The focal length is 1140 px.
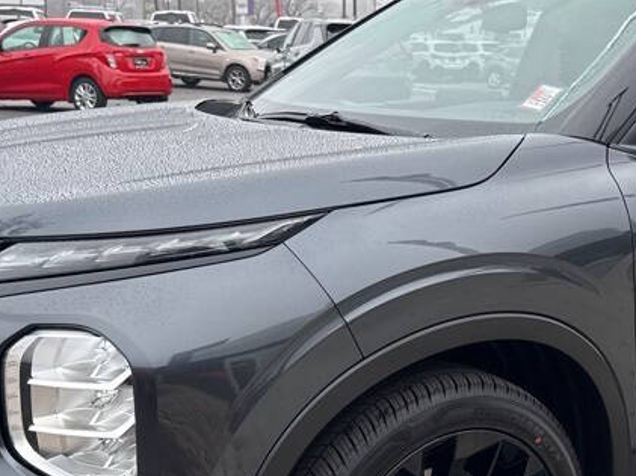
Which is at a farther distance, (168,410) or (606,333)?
(606,333)

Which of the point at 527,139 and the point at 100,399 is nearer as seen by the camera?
the point at 100,399

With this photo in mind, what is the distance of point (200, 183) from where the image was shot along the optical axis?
91.3 inches

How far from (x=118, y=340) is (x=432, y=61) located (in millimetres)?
1645

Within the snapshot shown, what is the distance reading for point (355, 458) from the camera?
224 centimetres

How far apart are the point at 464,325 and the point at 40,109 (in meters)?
19.3

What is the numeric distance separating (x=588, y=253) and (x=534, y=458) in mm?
481

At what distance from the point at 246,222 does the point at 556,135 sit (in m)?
0.86

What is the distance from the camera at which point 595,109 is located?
107 inches

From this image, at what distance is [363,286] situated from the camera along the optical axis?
2222 mm

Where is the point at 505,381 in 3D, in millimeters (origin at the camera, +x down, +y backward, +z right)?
(322, -2515, 420)

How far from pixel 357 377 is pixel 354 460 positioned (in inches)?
6.7

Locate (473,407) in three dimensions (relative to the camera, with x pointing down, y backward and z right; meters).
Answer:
(0.36, -2.39, 0.33)

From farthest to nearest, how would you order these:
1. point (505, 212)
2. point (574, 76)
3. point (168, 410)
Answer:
point (574, 76) > point (505, 212) > point (168, 410)

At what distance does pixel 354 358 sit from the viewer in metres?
2.20

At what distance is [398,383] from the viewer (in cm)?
235

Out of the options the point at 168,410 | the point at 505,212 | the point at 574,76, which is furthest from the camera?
the point at 574,76

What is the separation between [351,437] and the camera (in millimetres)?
2261

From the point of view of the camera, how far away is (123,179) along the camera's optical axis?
243 cm

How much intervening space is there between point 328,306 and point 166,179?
46cm

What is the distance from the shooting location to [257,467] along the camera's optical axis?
214cm

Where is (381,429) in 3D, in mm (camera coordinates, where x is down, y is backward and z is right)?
(385, -2275, 128)
